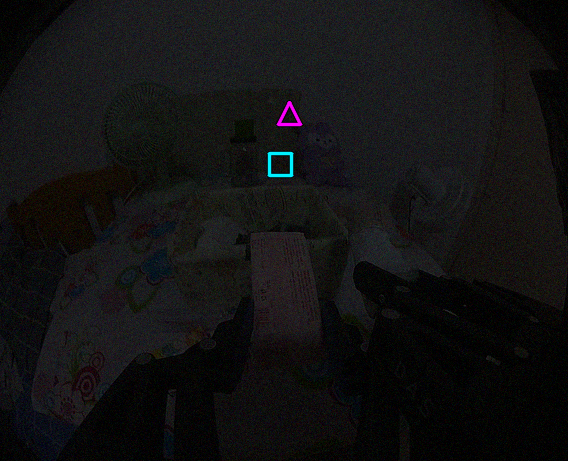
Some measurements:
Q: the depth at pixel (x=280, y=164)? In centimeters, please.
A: 61.7 centimetres
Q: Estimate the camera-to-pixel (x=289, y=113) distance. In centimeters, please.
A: 59.9 centimetres
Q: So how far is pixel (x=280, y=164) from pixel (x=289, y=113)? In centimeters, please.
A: 18.2 centimetres
